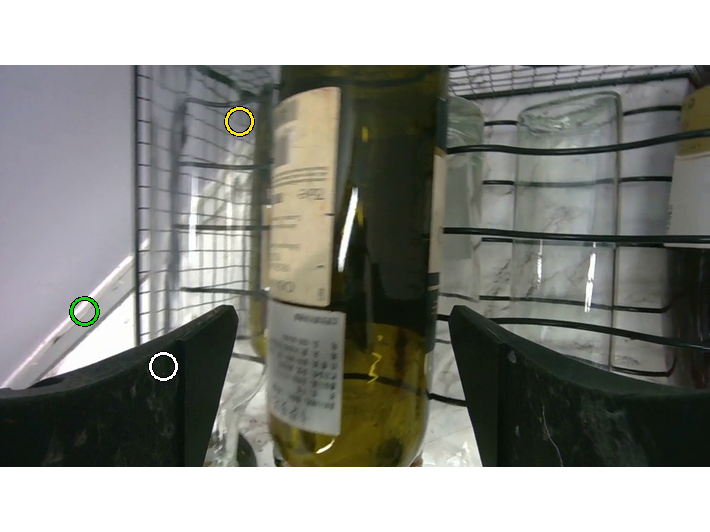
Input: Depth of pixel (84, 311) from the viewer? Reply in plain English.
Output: It's about 46.8 cm away.
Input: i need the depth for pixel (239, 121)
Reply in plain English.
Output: Depth: 31.9 cm.
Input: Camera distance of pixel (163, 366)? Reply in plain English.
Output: The depth is 9.3 cm.
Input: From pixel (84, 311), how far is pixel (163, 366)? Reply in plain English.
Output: Just about 48.6 cm.
